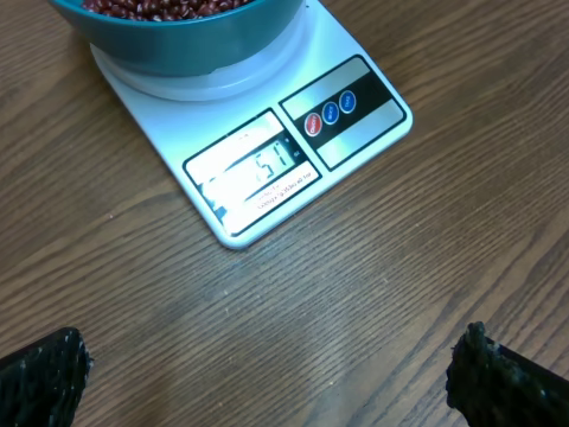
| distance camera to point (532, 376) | 7 centimeters |
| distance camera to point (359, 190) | 26 centimeters |
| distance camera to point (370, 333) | 23 centimeters |
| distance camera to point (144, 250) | 24 centimeters |
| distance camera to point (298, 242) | 24 centimeters |
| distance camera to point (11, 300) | 22 centimeters |
